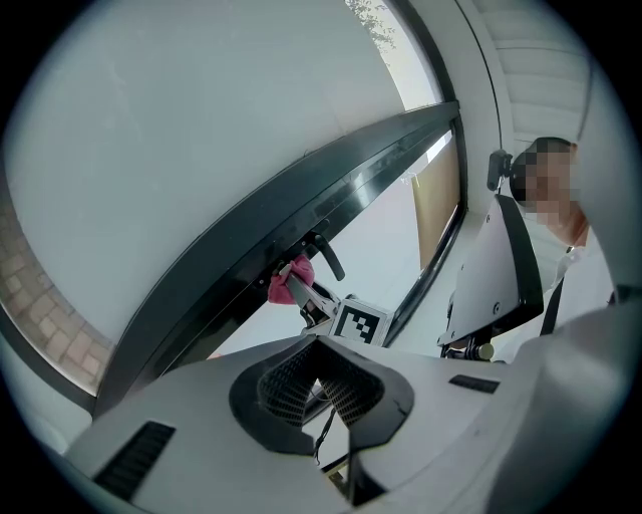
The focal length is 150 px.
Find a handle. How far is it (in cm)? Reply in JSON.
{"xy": [327, 255], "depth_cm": 25.3}
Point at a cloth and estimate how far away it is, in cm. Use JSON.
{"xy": [286, 282], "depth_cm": 25.0}
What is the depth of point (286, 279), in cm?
24.8
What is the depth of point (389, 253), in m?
0.456
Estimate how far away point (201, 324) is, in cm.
18.0
